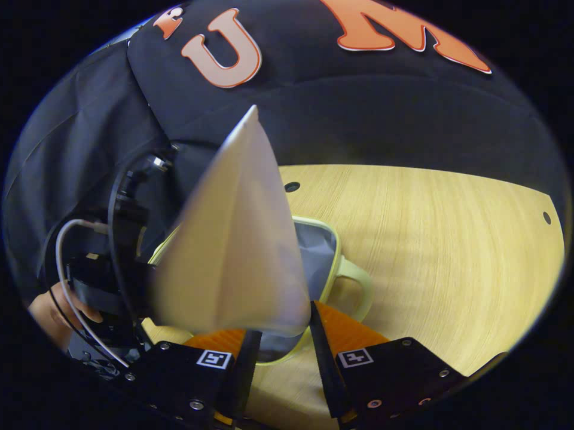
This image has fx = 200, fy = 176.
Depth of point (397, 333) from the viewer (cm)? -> 19.6 cm or so.
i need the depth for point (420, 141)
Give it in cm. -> Its depth is about 37.0 cm.
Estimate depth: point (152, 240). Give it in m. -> The camera is 0.623 m from point (152, 240).
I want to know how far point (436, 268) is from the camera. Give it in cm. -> Roughly 24.7 cm from the viewpoint.
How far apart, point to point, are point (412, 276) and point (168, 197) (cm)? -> Close to 81.0 cm.
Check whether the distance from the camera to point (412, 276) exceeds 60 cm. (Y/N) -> N
